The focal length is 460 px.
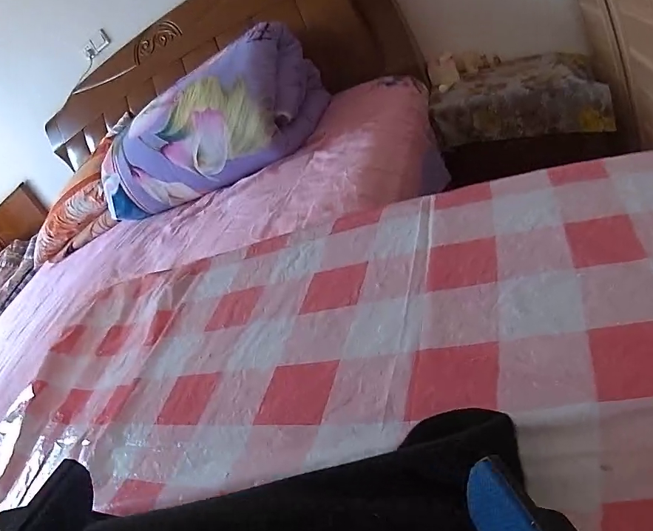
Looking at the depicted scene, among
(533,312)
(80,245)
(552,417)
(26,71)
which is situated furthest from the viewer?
(26,71)

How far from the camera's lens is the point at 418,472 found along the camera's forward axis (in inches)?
7.10

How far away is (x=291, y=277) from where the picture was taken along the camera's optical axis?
0.446m

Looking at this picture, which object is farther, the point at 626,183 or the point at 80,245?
the point at 80,245

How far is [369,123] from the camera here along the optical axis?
1.120 metres

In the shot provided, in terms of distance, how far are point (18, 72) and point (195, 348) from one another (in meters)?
2.467

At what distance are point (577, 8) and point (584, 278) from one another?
1.527m

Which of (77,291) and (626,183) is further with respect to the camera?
(77,291)

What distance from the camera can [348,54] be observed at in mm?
1449

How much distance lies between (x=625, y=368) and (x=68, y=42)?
2.415m

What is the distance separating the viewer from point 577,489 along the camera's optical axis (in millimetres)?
174

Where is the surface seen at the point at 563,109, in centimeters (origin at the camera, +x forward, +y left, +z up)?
(113.7, -68.3, 47.1)

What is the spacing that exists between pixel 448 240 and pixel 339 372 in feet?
0.485

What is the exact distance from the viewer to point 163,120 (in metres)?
1.198

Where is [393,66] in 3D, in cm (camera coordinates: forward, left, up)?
(146.9, -24.2, 69.3)

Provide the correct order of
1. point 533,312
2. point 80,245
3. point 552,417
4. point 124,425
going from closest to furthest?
point 552,417 < point 533,312 < point 124,425 < point 80,245

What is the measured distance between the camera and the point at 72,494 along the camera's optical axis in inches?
3.35

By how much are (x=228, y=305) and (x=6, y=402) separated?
2.417ft

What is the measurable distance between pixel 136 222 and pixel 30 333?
503 millimetres

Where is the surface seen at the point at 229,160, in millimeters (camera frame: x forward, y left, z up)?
(1153, 246, 280)

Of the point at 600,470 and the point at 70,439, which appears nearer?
the point at 600,470

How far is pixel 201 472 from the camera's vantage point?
290 millimetres

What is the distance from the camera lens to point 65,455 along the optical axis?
389mm
